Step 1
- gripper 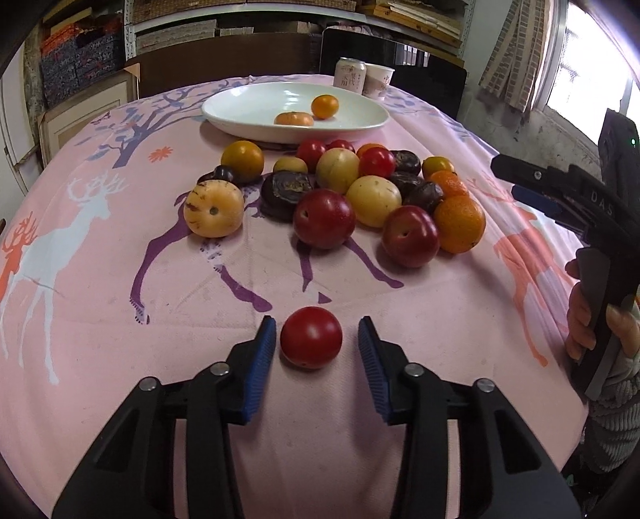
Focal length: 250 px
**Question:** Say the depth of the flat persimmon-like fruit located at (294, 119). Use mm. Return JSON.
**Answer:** {"value_mm": 220}

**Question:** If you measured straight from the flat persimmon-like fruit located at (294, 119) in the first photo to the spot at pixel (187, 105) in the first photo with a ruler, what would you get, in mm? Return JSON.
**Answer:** {"value_mm": 281}

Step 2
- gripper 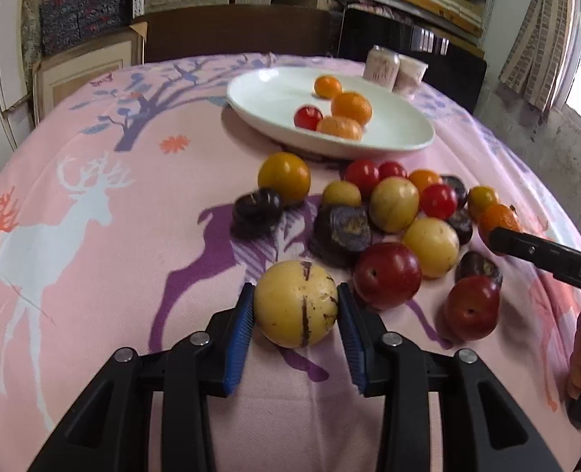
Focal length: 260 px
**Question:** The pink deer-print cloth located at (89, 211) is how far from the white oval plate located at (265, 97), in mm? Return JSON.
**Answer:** {"value_mm": 253}

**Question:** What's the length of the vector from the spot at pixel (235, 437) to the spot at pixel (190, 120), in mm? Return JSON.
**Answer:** {"value_mm": 295}

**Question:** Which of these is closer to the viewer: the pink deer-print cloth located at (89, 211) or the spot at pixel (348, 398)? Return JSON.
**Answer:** {"value": "spot at pixel (348, 398)"}

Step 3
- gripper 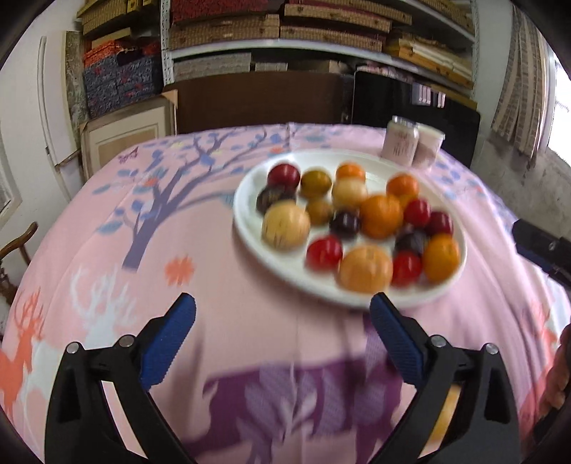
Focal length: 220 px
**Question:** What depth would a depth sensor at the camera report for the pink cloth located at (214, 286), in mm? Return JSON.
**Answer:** {"value_mm": 175}

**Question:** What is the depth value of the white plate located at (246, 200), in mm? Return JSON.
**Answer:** {"value_mm": 219}

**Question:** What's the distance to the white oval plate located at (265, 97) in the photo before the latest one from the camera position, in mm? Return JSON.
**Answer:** {"value_mm": 304}

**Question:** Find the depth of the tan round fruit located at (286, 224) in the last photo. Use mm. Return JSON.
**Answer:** {"value_mm": 174}

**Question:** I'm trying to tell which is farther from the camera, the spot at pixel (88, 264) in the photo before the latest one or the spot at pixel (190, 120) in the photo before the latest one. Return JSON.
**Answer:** {"value": "spot at pixel (190, 120) in the photo before the latest one"}

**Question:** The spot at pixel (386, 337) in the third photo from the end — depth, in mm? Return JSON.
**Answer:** {"value_mm": 132}

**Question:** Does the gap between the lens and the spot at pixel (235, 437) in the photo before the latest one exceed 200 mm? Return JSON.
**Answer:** {"value": false}

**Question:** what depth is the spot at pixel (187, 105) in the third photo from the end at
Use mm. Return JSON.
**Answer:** {"value_mm": 337}

